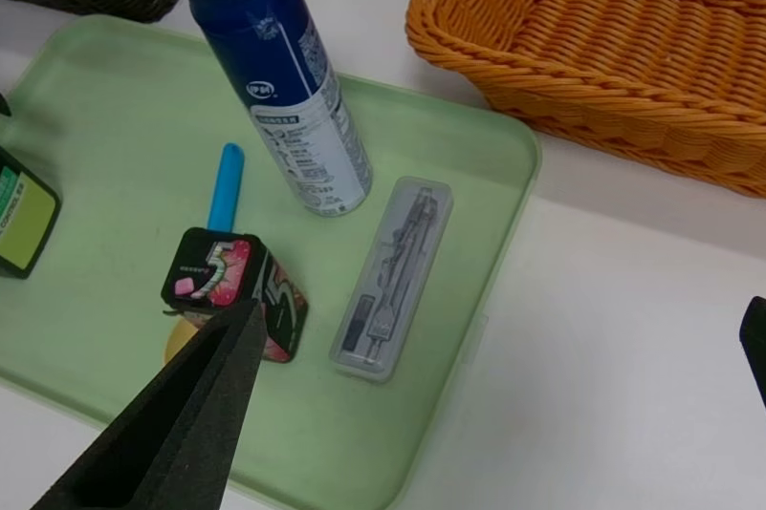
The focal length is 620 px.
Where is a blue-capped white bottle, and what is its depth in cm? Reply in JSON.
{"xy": [262, 36], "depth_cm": 25.6}
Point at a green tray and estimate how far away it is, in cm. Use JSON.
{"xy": [130, 113], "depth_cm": 43.6}
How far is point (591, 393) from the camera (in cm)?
33.4
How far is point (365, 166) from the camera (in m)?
0.375
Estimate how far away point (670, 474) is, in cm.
31.5
